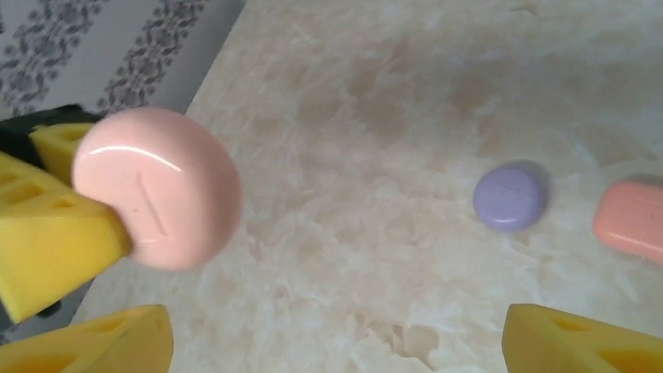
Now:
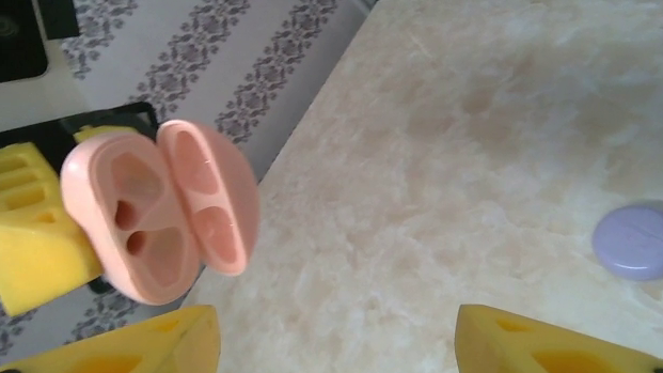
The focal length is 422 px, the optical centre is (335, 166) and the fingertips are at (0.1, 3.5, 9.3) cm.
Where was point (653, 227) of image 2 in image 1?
[520, 183]
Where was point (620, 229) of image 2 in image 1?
[494, 188]
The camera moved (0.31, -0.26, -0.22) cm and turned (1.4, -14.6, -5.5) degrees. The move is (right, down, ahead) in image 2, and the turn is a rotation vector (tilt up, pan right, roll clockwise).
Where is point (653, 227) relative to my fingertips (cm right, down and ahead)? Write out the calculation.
Match in image 1: (520, 183)
Lens distortion: small, but the point shifts too little to triangulate reliably
Depth ~ 25.8 cm
Right of the camera ~ 19.8 cm
Down from the camera ~ 3.7 cm
Offset = (right, down, depth) - fingertips = (19.8, 3.7, 25.8) - (0.1, 3.5, 9.3) = (19.7, 0.2, 16.5) cm
Is that point where the fingertips would close? no
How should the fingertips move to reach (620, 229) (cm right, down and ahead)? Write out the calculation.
Match in image 1: (494, 188)
Lens distortion: small, but the point shifts too little to triangulate reliably
Depth ~ 27.1 cm
Right of the camera ~ 18.6 cm
Down from the camera ~ 4.1 cm
Offset = (right, down, depth) - fingertips = (18.6, 4.1, 27.1) - (0.1, 3.5, 9.3) = (18.5, 0.6, 17.8) cm
Is that point where the fingertips would close? no
